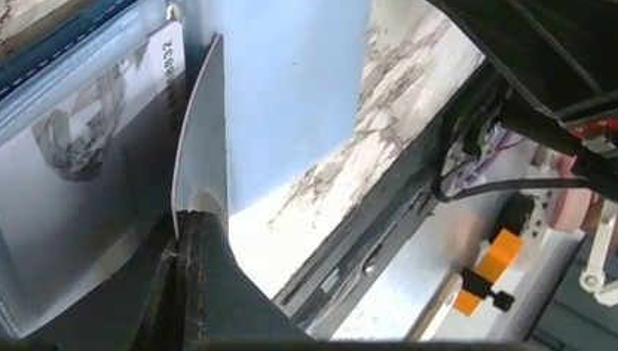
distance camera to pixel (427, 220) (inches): 20
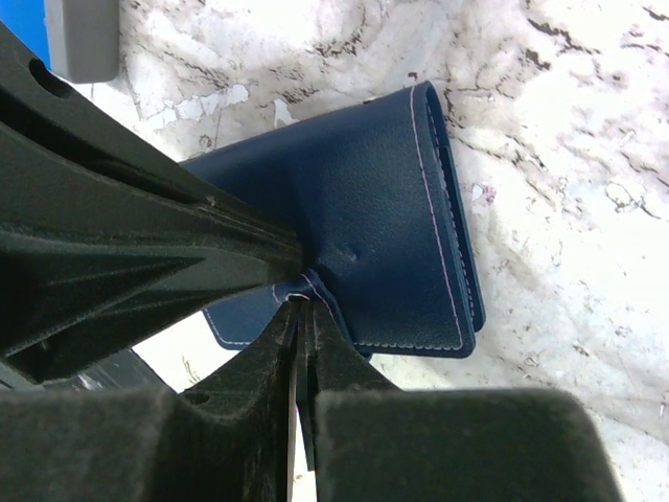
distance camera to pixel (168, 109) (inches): 7
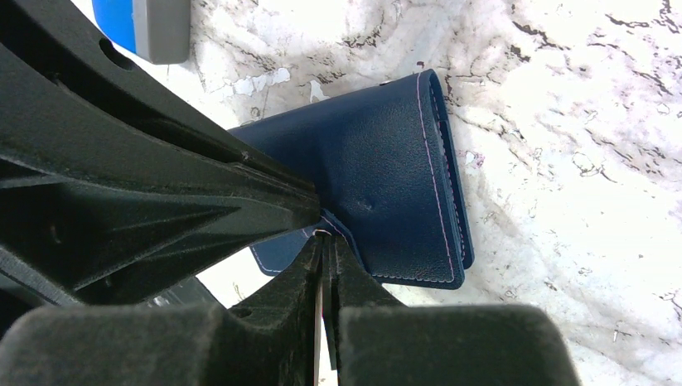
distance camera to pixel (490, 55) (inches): 4
